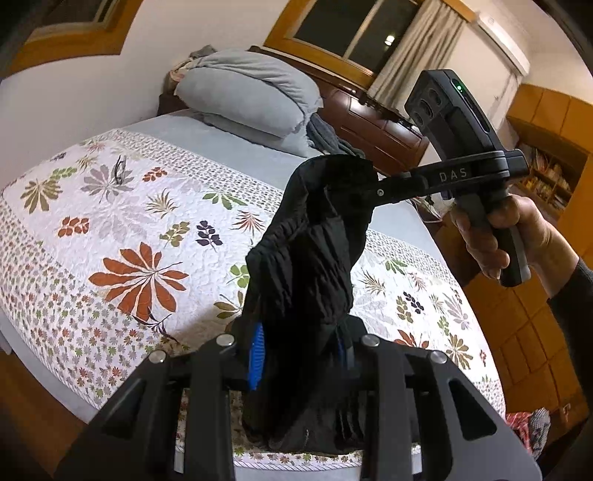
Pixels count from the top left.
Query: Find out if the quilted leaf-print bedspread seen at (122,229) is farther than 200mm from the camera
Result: yes
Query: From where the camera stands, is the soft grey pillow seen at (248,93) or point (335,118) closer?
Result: soft grey pillow seen at (248,93)
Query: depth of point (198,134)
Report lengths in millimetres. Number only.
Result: 889
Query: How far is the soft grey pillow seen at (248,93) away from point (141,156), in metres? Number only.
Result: 0.629
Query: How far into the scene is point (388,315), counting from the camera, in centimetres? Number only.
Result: 54.5
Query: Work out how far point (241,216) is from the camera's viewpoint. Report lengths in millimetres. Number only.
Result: 618
